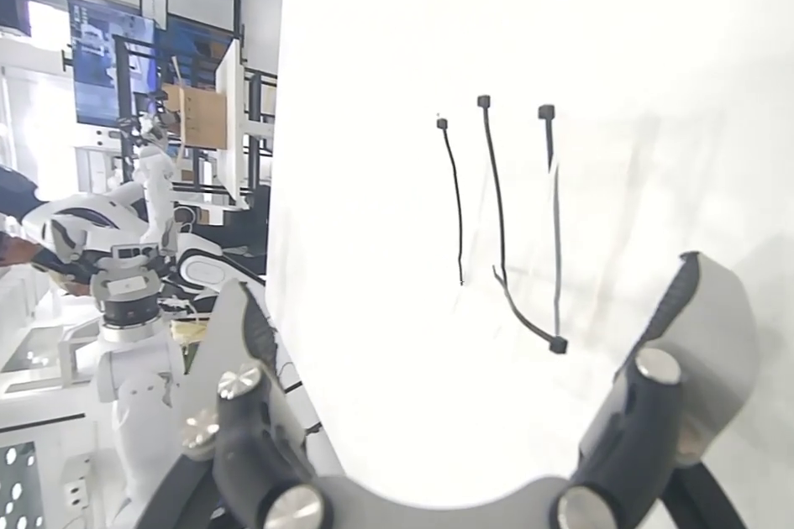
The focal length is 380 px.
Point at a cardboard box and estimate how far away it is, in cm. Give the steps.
Pixel: (203, 116)
Endpoints: (195, 88), (195, 147)
Size in the image = 147 - 88 = 59 px
Real size ≈ 23.7 cm
Depth = focal length · real size / size in the image = 380 · 23.7 / 59 = 152.6 cm
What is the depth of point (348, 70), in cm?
38.5
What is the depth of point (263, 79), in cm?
244.0
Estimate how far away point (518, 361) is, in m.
0.197
